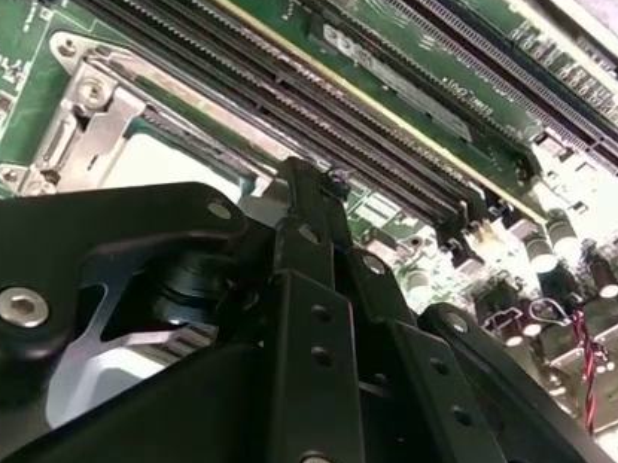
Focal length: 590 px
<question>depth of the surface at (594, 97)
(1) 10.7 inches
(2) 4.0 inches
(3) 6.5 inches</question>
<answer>3</answer>
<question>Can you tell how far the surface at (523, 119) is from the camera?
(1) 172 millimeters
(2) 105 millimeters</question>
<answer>1</answer>
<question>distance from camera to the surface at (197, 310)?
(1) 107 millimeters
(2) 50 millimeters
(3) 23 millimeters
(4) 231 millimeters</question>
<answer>1</answer>
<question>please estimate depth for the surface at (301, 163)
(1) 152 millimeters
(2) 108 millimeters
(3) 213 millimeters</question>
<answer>1</answer>
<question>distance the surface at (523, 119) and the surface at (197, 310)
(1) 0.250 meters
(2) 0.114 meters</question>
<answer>2</answer>
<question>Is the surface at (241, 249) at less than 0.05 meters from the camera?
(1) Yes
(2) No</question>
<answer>2</answer>
